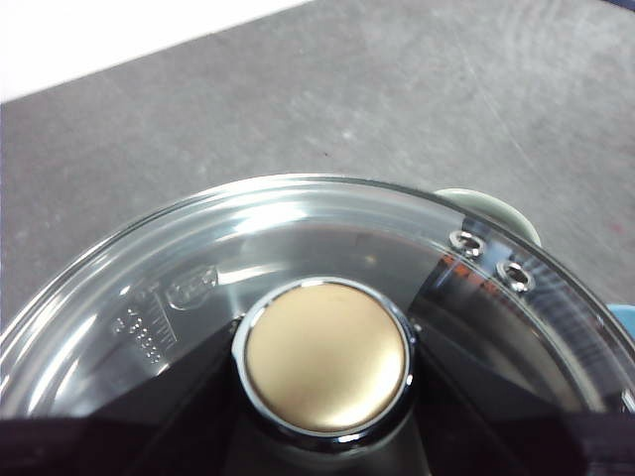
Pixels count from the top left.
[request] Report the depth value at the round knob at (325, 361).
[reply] 10.0 centimetres
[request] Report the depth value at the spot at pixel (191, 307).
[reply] 16.2 centimetres
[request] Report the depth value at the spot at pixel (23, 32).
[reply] 48.1 centimetres
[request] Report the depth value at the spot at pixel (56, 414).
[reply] 13.6 centimetres
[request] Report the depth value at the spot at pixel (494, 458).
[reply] 8.0 centimetres
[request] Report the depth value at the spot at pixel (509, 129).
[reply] 48.8 centimetres
